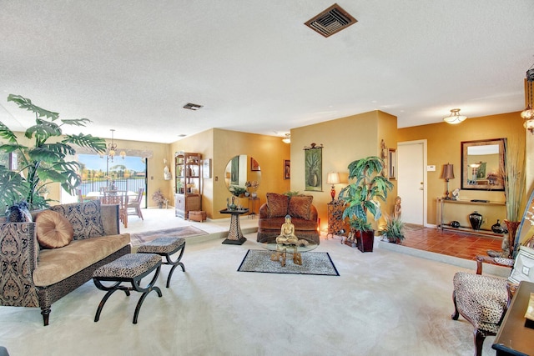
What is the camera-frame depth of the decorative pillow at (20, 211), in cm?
256.4
